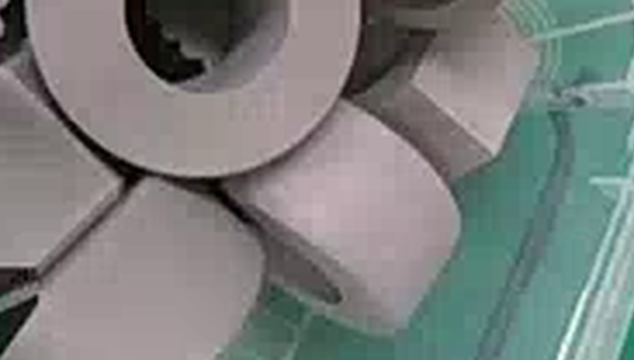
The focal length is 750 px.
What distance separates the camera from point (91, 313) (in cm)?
21.1

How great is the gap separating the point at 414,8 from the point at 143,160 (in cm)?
11.2

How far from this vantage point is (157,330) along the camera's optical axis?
0.219 metres

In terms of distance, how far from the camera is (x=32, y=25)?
199 mm

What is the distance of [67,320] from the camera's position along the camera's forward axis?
20.8 cm

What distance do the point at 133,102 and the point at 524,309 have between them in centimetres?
15.1

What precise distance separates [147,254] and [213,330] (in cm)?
3.0

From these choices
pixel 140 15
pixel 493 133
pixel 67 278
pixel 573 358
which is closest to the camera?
pixel 67 278

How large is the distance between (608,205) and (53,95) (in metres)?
0.183

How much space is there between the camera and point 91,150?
0.722 feet

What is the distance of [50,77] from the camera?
20.4 centimetres

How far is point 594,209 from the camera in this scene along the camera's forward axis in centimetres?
26.2

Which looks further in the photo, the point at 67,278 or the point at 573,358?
the point at 573,358

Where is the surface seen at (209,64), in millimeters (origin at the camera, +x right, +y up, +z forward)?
(-39, 43, 273)

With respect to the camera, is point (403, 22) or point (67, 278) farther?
point (403, 22)

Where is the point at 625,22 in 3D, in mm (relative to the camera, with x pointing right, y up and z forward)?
(123, 63, 288)

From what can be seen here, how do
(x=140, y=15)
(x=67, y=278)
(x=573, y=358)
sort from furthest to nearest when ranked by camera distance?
(x=140, y=15) > (x=573, y=358) > (x=67, y=278)

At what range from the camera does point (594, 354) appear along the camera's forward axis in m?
0.250

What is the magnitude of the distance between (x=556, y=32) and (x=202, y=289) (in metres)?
0.193

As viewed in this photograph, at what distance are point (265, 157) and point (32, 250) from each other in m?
0.070

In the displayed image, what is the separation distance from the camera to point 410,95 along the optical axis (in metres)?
0.278

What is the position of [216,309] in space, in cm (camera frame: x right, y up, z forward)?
(-2.9, -3.8, 22.9)
